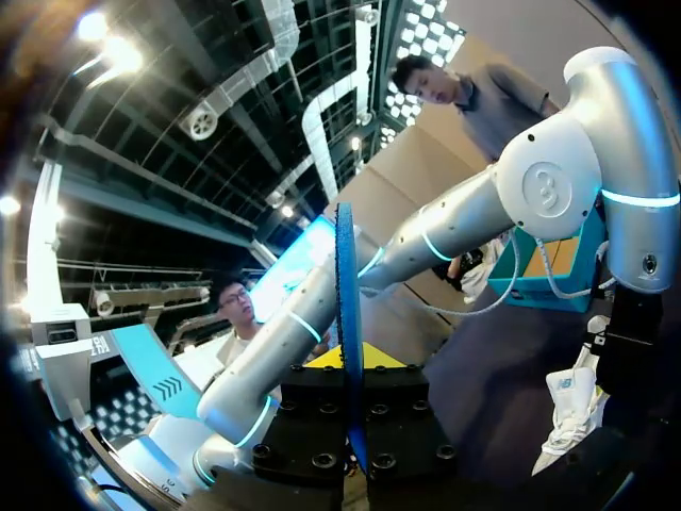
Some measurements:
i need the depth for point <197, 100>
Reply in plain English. About 2.66 m from the camera.
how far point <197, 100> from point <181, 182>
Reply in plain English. My estimate is 2.36 m.
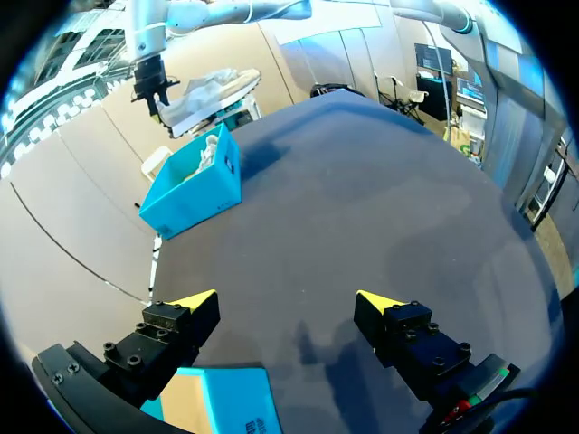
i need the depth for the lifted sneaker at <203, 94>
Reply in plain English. About 0.35 m from the camera.
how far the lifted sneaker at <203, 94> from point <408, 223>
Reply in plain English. My estimate is 0.53 m.
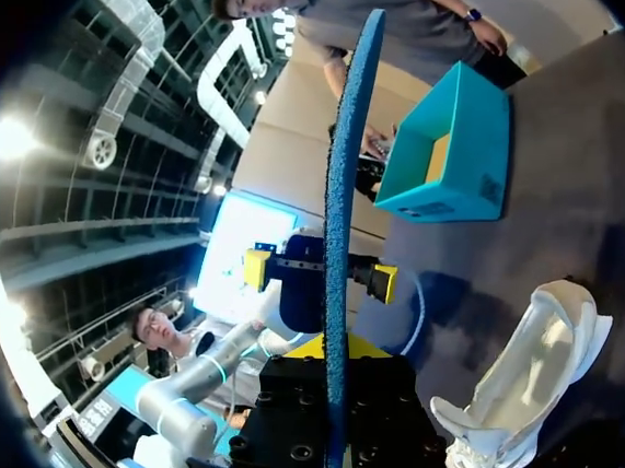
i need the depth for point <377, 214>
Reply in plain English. About 2.01 m from the camera.
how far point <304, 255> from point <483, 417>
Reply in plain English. My estimate is 0.28 m.
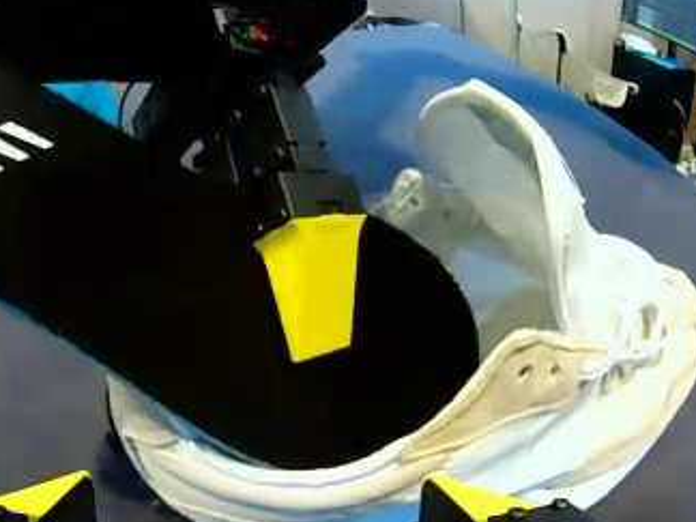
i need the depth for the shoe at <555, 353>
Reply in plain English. About 0.12 m from the camera.
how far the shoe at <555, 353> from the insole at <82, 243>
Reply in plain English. My estimate is 0.12 m.
